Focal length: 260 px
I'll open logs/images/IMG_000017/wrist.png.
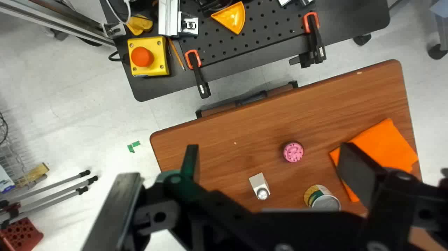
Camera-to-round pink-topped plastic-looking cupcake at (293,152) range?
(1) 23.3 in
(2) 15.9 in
1
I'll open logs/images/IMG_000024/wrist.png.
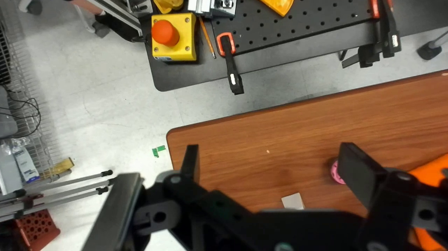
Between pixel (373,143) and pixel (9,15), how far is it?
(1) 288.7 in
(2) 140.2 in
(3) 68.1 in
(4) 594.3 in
3
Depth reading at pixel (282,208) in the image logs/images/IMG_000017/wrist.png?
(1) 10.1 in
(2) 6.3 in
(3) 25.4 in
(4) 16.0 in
3
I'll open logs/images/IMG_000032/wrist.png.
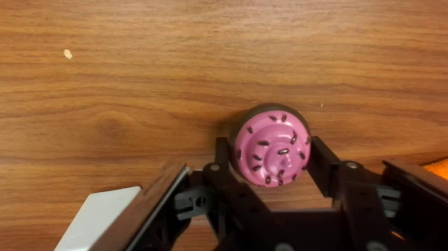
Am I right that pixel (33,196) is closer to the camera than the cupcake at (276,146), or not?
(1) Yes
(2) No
2
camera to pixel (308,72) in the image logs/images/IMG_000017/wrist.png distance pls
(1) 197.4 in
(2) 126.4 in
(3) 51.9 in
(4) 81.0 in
3
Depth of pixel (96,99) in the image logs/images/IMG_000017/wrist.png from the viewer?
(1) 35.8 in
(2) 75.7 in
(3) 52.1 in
3
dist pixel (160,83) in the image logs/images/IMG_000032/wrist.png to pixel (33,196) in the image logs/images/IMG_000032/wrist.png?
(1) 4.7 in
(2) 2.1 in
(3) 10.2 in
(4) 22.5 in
1
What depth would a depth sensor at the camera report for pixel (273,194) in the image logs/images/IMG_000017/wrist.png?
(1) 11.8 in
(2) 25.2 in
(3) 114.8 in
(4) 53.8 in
2
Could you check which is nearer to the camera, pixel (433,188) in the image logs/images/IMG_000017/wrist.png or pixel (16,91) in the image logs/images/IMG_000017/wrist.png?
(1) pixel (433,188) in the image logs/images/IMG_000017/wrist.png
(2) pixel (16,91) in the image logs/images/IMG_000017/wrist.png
1
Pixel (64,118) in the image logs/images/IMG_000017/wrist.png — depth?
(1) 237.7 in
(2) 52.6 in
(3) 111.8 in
2
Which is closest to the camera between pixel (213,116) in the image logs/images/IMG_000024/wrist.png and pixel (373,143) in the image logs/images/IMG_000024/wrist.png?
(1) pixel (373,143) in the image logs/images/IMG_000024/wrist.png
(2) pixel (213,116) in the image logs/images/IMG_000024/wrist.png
1
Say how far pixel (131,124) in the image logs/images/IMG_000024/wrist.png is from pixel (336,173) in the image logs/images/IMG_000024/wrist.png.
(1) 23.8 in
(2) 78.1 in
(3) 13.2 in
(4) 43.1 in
4
